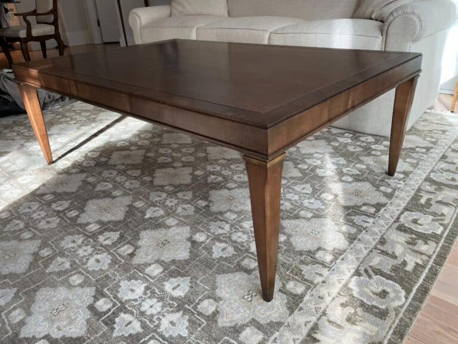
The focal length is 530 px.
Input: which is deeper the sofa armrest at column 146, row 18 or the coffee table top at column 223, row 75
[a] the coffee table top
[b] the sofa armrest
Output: [b]
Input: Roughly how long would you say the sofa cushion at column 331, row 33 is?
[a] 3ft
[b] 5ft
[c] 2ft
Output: [c]
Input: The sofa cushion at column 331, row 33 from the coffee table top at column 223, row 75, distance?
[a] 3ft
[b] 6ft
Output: [a]
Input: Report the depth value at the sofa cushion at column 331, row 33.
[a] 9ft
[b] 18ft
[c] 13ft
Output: [a]
